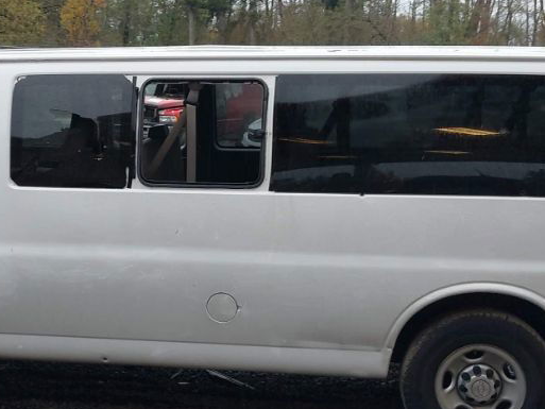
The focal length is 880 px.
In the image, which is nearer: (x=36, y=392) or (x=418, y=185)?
(x=418, y=185)

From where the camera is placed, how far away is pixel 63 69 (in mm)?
5097

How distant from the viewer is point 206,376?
628cm

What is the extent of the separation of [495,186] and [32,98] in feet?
8.72

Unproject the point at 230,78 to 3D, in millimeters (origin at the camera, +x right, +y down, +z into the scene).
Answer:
(-243, -715, 5018)

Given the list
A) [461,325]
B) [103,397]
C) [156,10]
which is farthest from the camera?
[156,10]

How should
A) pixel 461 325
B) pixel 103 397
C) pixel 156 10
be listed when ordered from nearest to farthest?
pixel 461 325 → pixel 103 397 → pixel 156 10

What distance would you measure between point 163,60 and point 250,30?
42.5 m

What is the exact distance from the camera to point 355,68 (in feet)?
16.2

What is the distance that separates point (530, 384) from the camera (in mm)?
4850

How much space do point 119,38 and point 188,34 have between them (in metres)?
3.59

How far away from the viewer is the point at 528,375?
4.84 metres

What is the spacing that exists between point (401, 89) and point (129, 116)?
1.53 metres

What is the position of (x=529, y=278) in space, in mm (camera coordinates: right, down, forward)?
(1358, 396, 4779)

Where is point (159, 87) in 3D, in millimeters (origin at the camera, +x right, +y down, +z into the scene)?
(-645, -667, 5032)

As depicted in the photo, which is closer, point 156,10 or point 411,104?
point 411,104

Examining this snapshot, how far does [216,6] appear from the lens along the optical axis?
45.7 meters

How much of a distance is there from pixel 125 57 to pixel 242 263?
1366mm

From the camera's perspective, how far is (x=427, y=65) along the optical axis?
4.90 m

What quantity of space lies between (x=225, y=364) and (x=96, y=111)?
1644 mm

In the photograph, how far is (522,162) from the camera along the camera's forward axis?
190 inches

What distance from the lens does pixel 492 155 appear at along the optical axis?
483cm

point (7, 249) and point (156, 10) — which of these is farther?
point (156, 10)
